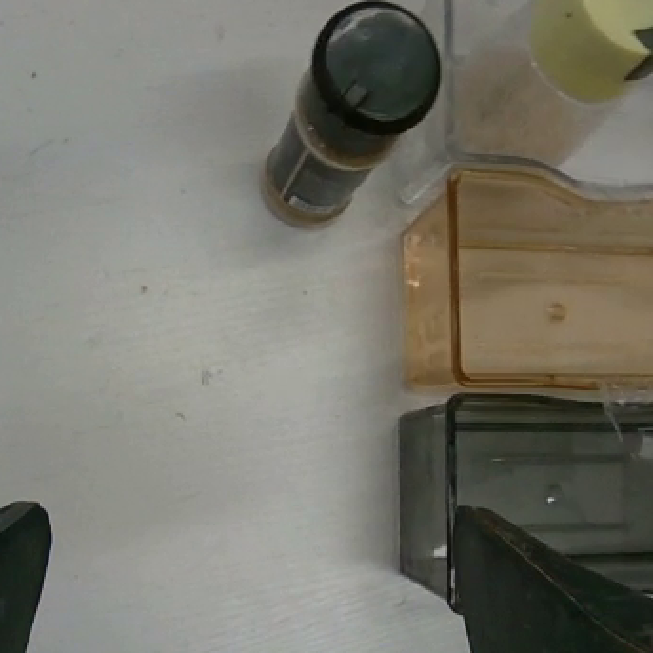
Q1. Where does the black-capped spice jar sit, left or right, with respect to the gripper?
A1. Right

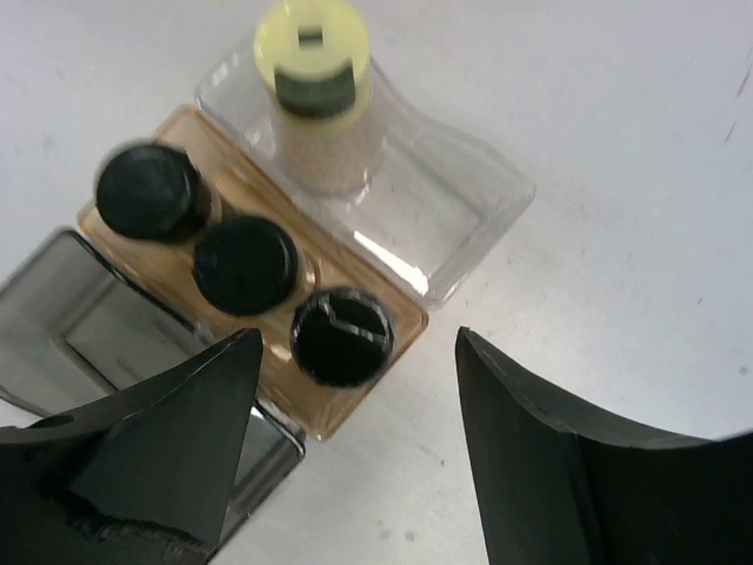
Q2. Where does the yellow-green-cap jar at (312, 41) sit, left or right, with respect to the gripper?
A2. Left

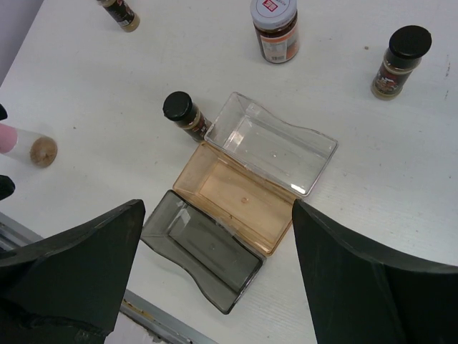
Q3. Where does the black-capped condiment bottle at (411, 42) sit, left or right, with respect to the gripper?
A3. Right

